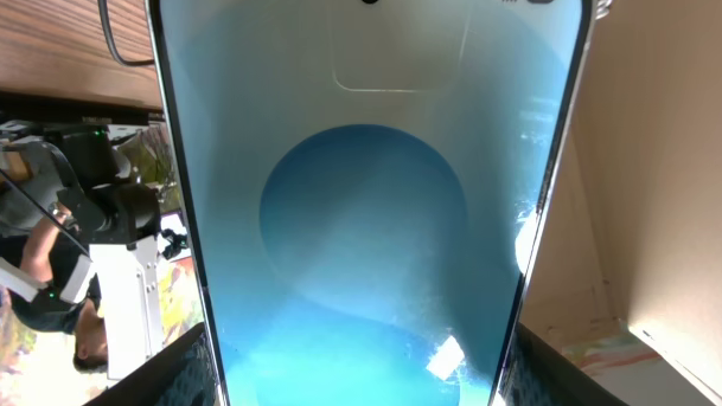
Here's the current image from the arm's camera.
Which one is closer to the lens, the surface at (694, 26) or the surface at (223, 129), in this image?
surface at (223, 129)

Which one is closer to the lens, the surface at (595, 184) or the surface at (10, 130), in this image?
surface at (10, 130)

Which one is closer to the lens, the surface at (577, 176) or the surface at (302, 363), in this image?
surface at (302, 363)

In this picture, how far from the camera is the surface at (619, 114)? Measure in centimetres. Just the number.
70.6

